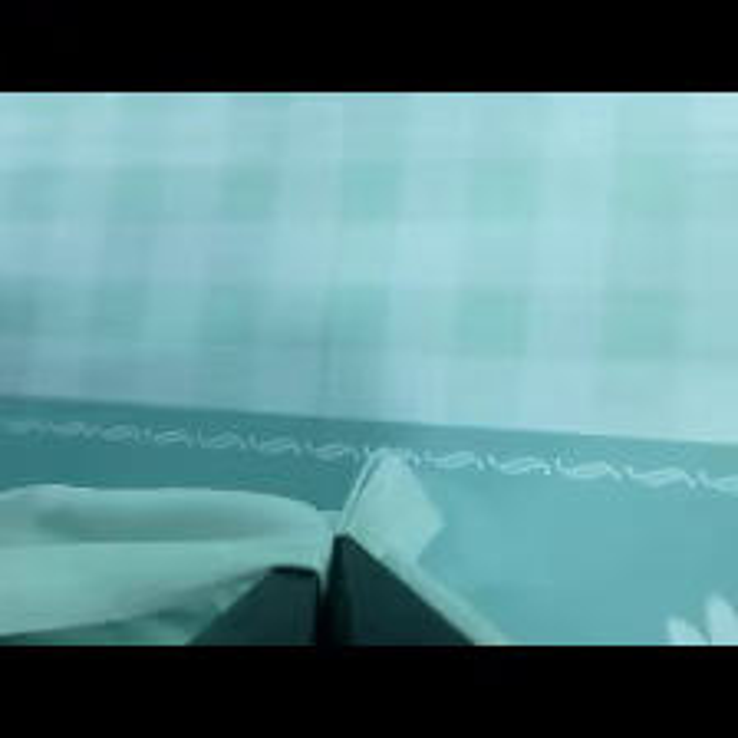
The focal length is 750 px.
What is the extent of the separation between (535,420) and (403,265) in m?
0.12

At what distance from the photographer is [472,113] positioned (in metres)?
0.45

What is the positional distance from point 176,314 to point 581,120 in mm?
268

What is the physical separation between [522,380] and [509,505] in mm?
70

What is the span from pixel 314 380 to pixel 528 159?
0.18m

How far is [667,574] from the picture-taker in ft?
1.25

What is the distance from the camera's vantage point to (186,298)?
0.48 metres

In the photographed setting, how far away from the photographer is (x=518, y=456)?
413mm

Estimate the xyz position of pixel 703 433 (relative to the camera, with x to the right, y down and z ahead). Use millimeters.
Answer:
(197, 12, 390)

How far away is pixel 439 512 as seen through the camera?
419 mm

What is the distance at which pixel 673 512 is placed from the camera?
1.271ft

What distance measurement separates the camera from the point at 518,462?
0.41 m

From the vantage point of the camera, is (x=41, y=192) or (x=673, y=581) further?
(x=41, y=192)

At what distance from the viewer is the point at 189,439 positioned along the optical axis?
46.7 centimetres

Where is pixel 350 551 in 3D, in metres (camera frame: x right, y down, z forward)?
(0.007, 0.034, 0.181)

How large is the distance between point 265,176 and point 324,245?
64 mm

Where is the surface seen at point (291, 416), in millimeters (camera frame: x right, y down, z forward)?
(-17, 4, 451)

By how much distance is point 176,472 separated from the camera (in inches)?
18.31

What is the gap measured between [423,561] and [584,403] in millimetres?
123
